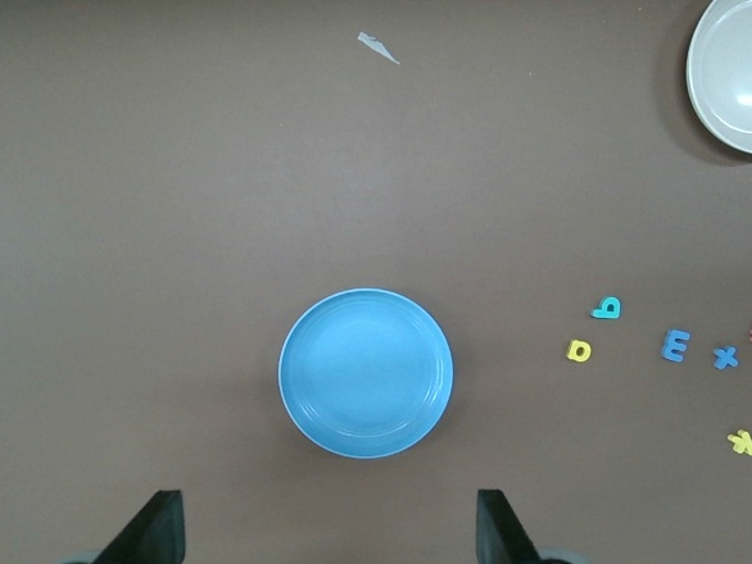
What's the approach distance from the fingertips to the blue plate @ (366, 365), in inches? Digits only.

16.3

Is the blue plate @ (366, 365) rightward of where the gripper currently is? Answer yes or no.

yes

